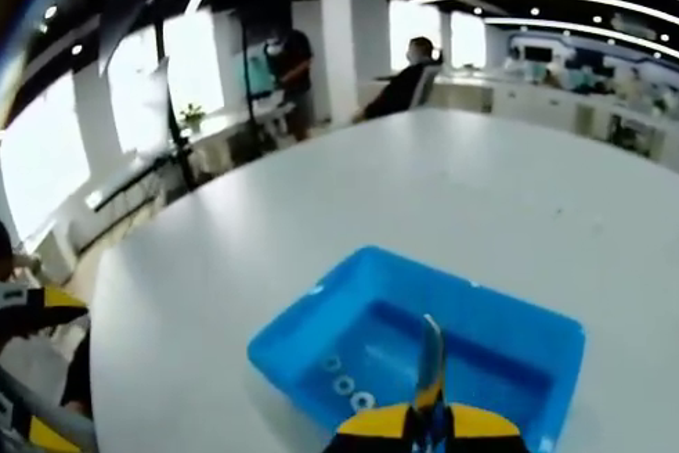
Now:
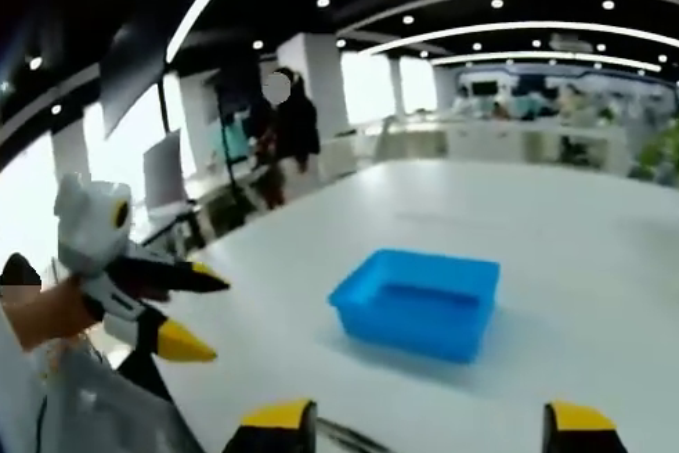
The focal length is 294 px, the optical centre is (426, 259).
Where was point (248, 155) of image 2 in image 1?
[272, 91]
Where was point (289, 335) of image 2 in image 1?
[219, 365]
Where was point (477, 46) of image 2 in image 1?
[535, 11]
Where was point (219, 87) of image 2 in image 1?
[244, 23]
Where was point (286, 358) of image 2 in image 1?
[208, 405]
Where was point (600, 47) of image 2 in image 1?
[664, 37]
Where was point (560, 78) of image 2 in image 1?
[618, 59]
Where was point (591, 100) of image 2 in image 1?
[647, 88]
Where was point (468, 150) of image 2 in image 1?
[515, 111]
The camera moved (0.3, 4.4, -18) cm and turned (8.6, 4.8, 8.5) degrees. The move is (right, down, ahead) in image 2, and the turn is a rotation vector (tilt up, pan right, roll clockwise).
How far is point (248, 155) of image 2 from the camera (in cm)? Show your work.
Same point in image 1: (272, 91)
Lens distortion: too large to triangulate
Estimated depth ≈ 150.0 cm
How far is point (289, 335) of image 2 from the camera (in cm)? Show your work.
Same point in image 1: (219, 365)
Lens distortion: too large to triangulate
Estimated depth ≈ 33.7 cm
